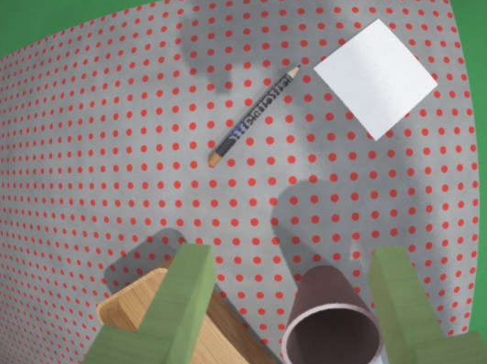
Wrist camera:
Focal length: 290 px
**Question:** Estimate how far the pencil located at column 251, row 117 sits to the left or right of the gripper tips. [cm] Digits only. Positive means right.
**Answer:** -3.9

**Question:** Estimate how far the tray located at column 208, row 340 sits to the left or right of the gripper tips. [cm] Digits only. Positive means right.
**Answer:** -8.9

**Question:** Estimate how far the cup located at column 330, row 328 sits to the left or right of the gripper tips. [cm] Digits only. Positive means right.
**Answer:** 3.4

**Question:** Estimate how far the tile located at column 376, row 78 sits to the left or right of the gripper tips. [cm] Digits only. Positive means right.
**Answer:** 7.9

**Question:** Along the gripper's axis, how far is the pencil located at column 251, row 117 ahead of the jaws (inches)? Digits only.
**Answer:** 6.5

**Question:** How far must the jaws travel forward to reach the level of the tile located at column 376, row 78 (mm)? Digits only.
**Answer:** 185

